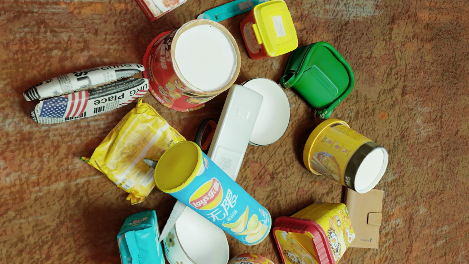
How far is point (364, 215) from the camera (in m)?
0.720
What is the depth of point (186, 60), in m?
0.466
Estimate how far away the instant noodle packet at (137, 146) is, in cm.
50.9
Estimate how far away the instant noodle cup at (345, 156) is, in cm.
63.6
